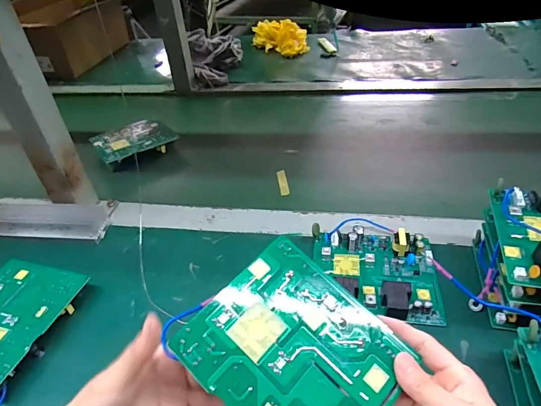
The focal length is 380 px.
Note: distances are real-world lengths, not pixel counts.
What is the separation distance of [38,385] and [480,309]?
0.421m

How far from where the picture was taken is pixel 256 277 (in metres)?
0.279

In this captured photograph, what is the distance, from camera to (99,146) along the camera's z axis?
2.139ft

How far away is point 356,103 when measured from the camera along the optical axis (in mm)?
737

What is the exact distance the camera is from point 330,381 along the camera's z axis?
0.247m

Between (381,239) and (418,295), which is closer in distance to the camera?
(418,295)

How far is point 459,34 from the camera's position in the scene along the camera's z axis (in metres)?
1.014

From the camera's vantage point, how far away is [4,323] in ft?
1.217

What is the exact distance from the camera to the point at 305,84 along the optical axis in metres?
0.836

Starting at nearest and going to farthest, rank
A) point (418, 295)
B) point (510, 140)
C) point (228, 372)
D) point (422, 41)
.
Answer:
point (228, 372)
point (418, 295)
point (510, 140)
point (422, 41)

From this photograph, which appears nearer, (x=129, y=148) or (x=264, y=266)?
(x=264, y=266)

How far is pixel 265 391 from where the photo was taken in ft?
0.792

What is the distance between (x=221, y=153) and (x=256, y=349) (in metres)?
0.441

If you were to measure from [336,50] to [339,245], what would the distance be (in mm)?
687

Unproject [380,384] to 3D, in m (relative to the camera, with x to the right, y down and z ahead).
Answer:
(0.072, 0.119, 0.247)

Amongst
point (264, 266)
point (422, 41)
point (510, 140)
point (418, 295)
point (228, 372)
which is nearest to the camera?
point (228, 372)

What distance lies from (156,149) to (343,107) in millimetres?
356

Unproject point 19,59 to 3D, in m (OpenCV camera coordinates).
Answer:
(-0.269, -0.154, 0.405)

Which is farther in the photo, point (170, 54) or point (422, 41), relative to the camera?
point (422, 41)

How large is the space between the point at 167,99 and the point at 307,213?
0.534m

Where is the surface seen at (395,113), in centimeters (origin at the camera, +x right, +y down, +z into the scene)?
(23.3, -16.7, 70.3)

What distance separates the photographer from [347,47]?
1.004 metres

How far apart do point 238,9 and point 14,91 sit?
140.5 centimetres
